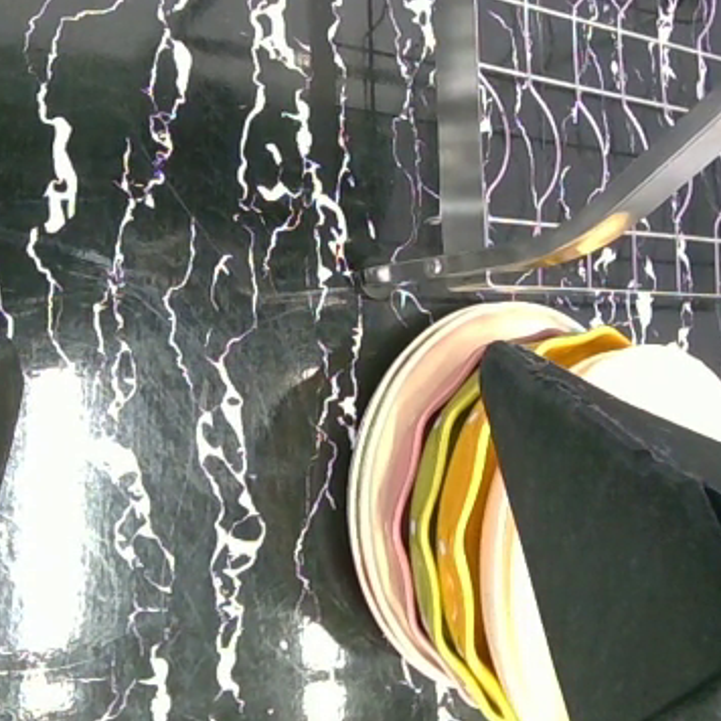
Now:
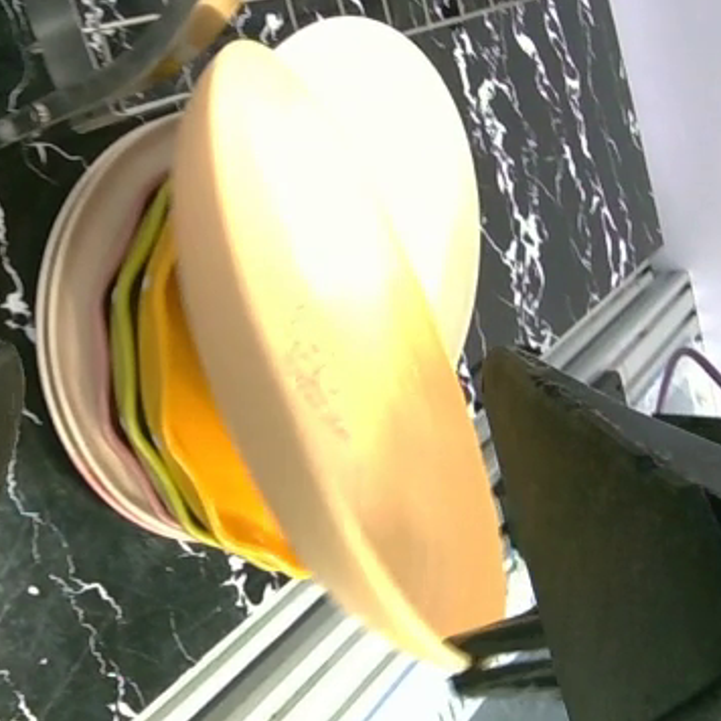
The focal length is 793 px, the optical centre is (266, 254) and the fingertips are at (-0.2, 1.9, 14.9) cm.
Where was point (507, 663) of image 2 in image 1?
out of view
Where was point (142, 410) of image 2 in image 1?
[434, 523]
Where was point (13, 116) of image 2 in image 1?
[392, 265]
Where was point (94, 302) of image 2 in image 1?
[415, 425]
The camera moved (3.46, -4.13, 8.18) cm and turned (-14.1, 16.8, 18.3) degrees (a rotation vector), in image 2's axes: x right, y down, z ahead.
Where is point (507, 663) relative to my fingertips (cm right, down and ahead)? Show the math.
Same point in image 1: out of view, so can't triangulate
Depth by eye: about 19.2 cm
Right of the camera = (x - centre x) * depth / focal length = (507 - 266) * 19.2 / 793 = 5.8 cm
Down from the camera = (y - centre y) * depth / focal length = (663 - 254) * 19.2 / 793 = 9.9 cm
Offset = (right, down, depth) - fingertips = (5.8, 9.9, 19.2) - (-0.2, 1.9, 14.9) = (6.0, 8.0, 4.3) cm
Would closing now pinch that exact spot? no
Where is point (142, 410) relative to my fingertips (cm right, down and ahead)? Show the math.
Same point in image 1: (434, 523)
Lens distortion: small
Without the rotation = (434, 523) rotated by (14.1, -16.8, -18.3) degrees = (240, 291)
Parallax in y = 291 - 410 = -119 px
Pixels from centre = 291 - 254 = 37 px
Depth = (focal length * move down - pixels from centre * move ahead) / parallax = (793 * (-4.13) - 37 * 8.18) / (-119) = (-3275.09 - 302.66) / (-119) = -3577.75 / (-119) = 30.1 cm
Right of the camera = (x - centre x) * depth / focal length = (142 - 266) * 30.1 / 793 = -4.7 cm
Down from the camera = (y - centre y) * depth / focal length = (410 - 254) * 30.1 / 793 = 5.9 cm
Offset = (right, down, depth) - fingertips = (-4.7, 5.9, 30.1) - (-0.2, 1.9, 14.9) = (-4.5, 4.0, 15.2) cm
Would closing now pinch that exact spot? no
